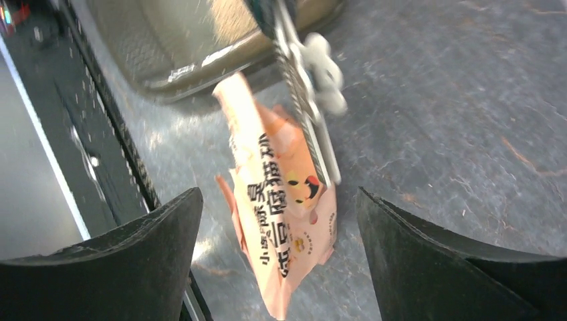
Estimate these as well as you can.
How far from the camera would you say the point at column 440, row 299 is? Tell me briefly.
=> Around 0.072 metres.
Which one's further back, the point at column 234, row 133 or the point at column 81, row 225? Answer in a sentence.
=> That would be the point at column 81, row 225.
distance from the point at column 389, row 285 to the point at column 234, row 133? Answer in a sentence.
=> They're about 0.263 metres apart.
